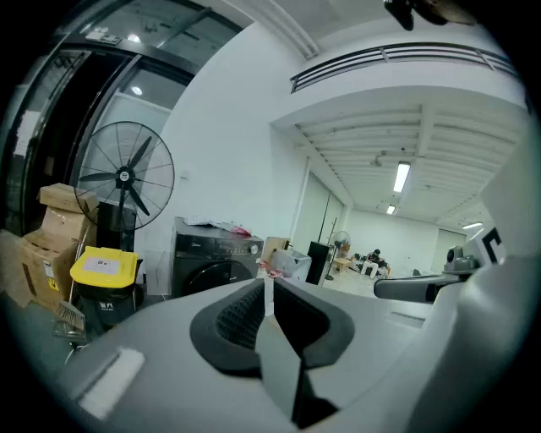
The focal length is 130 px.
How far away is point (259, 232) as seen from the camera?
6.006 ft

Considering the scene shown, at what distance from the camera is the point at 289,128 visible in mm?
1797

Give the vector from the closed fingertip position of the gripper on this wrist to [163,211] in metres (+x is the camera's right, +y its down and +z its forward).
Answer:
(-0.991, -0.093, 0.875)

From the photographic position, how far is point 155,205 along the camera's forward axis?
791 millimetres

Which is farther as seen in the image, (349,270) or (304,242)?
(349,270)

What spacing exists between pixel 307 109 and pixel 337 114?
0.527 metres

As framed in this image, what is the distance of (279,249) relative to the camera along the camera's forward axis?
6.997 ft

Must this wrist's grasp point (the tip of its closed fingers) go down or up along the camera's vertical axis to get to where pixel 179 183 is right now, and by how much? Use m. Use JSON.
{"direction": "up", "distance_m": 0.362}

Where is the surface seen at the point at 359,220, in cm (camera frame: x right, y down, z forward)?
(394.0, 18.4, 490.8)

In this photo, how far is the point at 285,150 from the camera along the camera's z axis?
6.347ft

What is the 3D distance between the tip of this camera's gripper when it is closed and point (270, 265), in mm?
2083

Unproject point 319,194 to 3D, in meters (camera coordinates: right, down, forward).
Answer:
(1.340, -0.565, 3.240)

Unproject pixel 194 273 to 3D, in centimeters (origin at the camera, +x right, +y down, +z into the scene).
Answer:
(-40.5, 31.3, 60.1)

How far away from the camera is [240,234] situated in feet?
2.954

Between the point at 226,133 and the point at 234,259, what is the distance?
132.8 cm

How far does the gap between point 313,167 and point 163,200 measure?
2.719 m

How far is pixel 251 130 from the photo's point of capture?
1455mm

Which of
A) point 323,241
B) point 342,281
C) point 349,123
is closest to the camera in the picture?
point 349,123

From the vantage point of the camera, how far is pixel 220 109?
112.6 cm

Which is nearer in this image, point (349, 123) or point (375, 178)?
point (349, 123)

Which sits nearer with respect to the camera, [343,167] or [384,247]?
[343,167]

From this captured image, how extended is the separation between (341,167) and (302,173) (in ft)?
3.971

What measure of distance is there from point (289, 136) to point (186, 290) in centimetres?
233.8

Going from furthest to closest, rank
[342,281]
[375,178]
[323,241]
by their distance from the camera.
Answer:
[323,241], [342,281], [375,178]

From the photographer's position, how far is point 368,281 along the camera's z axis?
10.887 feet

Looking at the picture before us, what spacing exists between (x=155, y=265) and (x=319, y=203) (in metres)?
3.494

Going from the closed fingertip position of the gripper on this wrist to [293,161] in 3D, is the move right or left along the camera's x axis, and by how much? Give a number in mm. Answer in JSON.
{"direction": "right", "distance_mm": 417}
